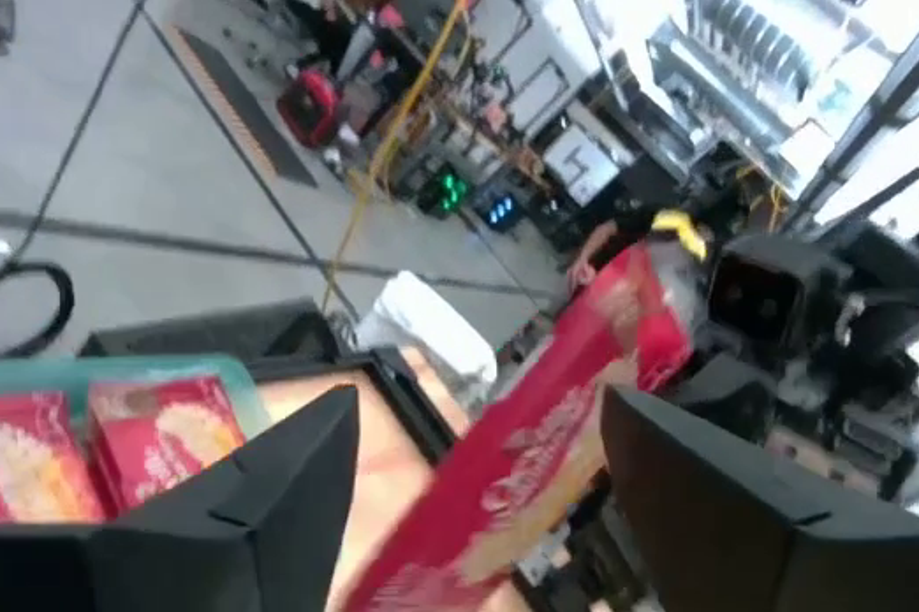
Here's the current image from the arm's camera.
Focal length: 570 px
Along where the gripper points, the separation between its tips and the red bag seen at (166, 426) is 24.5 cm.
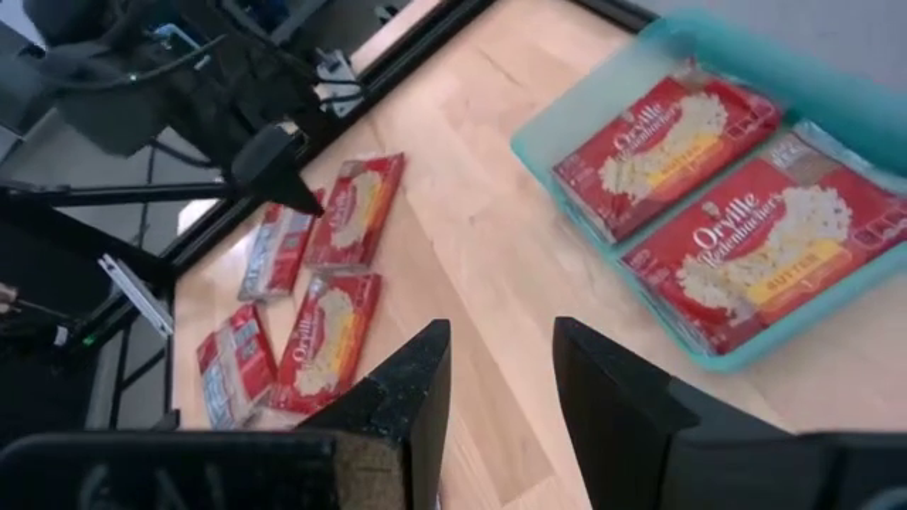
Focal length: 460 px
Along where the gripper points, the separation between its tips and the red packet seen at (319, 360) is 30.9 cm.
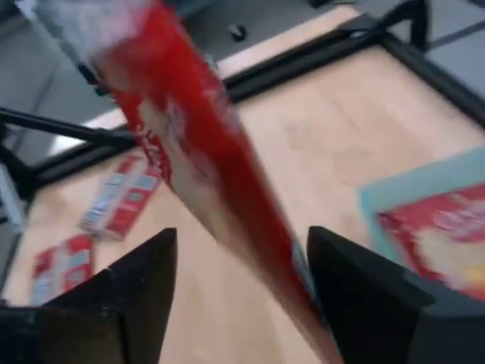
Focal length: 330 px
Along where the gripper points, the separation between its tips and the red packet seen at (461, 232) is 16.2 cm.
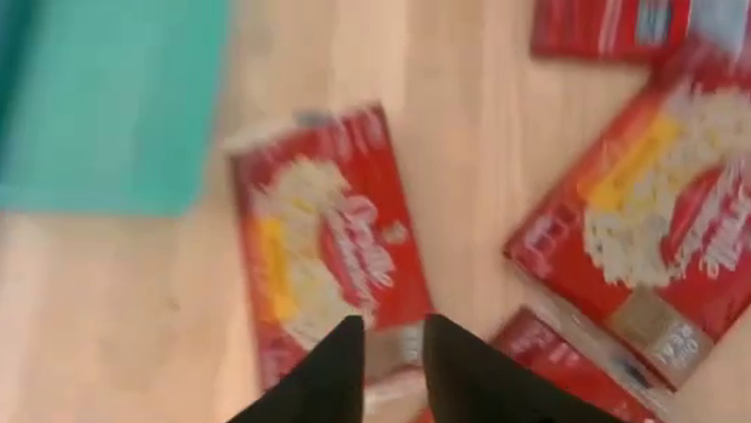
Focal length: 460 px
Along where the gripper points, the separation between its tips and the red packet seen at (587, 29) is 18.7 cm.
